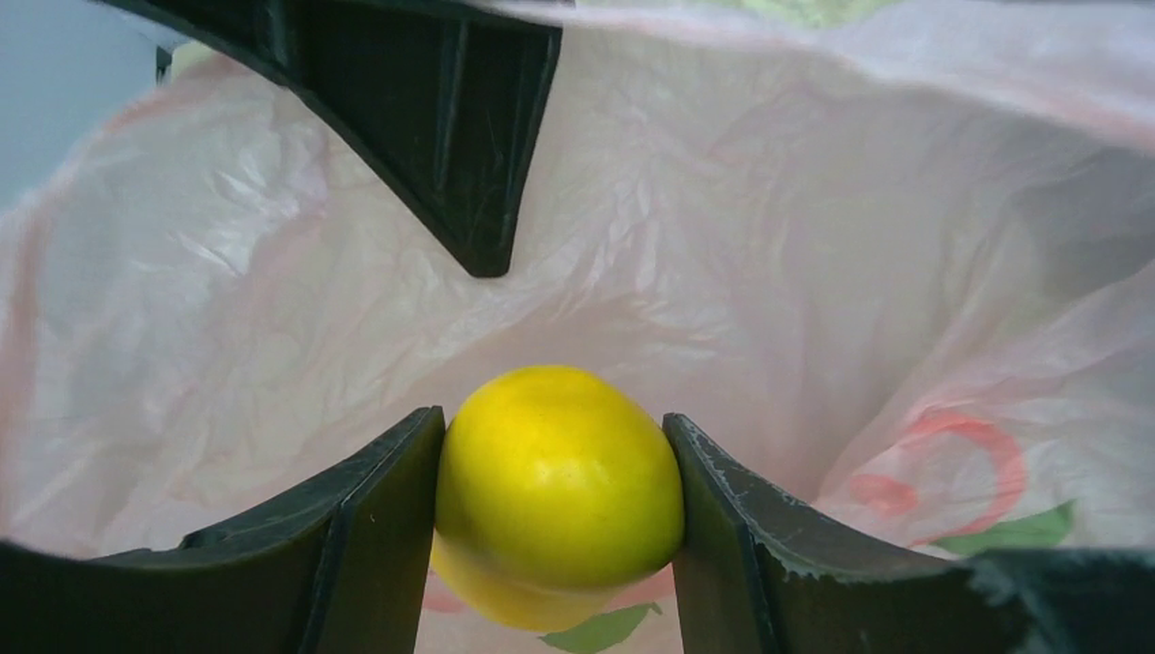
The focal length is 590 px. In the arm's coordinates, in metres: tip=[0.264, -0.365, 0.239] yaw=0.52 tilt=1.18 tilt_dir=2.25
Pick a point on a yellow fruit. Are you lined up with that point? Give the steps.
Yellow fruit: at (559, 483)
Where the gripper would land if lowered straight down: (555, 428)
Offset right in the picture: about 0.015 m
Offset up in the picture: about -0.016 m
Picture right, in the arm's axes = (cos(yaw), sin(yaw)) = (cos(0.52), sin(0.52)) = (0.868, 0.497)
Picture up, in the arm's axes = (-sin(yaw), cos(yaw)) = (-0.497, 0.868)
Move = offset right * picture right + offset up * picture up = 0.015 * (0.868, 0.497) + (-0.016) * (-0.497, 0.868) = (0.021, -0.006) m
Target = tip + move = (0.264, -0.365) + (0.021, -0.006) = (0.285, -0.371) m
Length of the move = sqrt(0.021^2 + (-0.006)^2) = 0.022 m
Lined up (within 0.02 m)? 0.022 >= 0.02, so no
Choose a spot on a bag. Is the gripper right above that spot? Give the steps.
Bag: at (835, 248)
Where the gripper would land if lowered straight down: (555, 428)
Offset right in the picture: about 0.076 m
Offset up in the picture: about 0.075 m
Picture right, in the arm's axes = (cos(yaw), sin(yaw)) = (cos(0.52), sin(0.52)) = (0.868, 0.497)
Picture up, in the arm's axes = (-sin(yaw), cos(yaw)) = (-0.497, 0.868)
Move = offset right * picture right + offset up * picture up = 0.076 * (0.868, 0.497) + 0.075 * (-0.497, 0.868) = (0.029, 0.103) m
Target = tip + move = (0.264, -0.365) + (0.029, 0.103) = (0.293, -0.262) m
Length of the move = sqrt(0.029^2 + 0.103^2) = 0.107 m
Lined up (within 0.02 m)? 0.107 >= 0.02, so no
